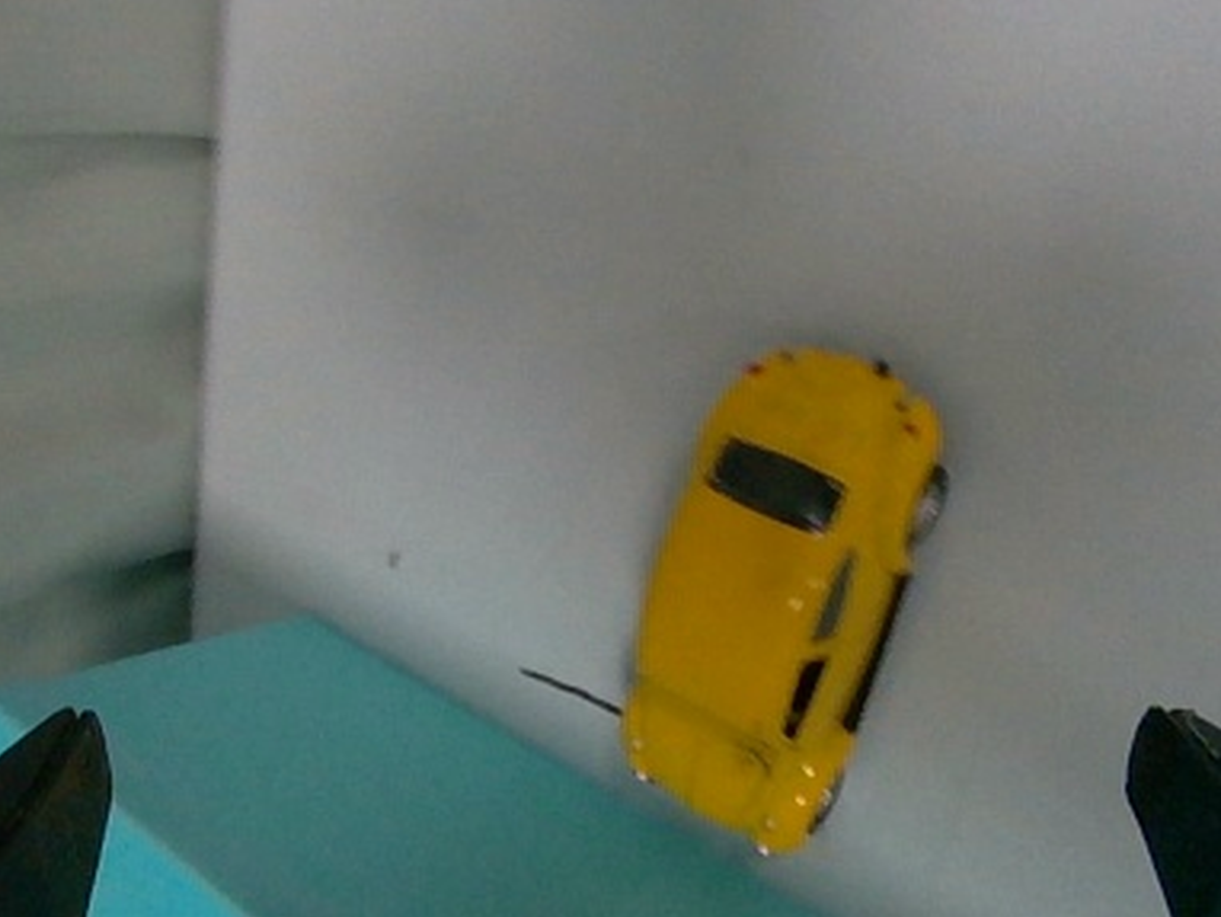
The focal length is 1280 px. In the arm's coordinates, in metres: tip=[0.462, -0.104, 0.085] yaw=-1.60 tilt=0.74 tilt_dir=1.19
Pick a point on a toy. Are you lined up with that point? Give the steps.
Toy: pixel (781, 592)
Spot straight below the gripper: (1147, 377)
Error right in the image ≈ -0.046 m
Error up in the image ≈ -0.043 m
Image right, in the arm's axes = (cos(yaw), sin(yaw)) = (cos(-1.60), sin(-1.60)) = (-0.029, -1.000)
Image up, in the arm's axes = (-sin(yaw), cos(yaw)) = (1.000, -0.029)
Move = error right × image right + error up × image up = -0.046 × (-0.029, -1.000) + (-0.043) × (1.000, -0.029) = (-0.042, 0.047) m
New position = tip + move = (0.462, -0.104) + (-0.042, 0.047) = (0.420, -0.057) m
Distance to move = √((-0.042)² + 0.047²) = 0.063 m
Lined up (within 0.02 m)? 0.063 ≥ 0.02, so no
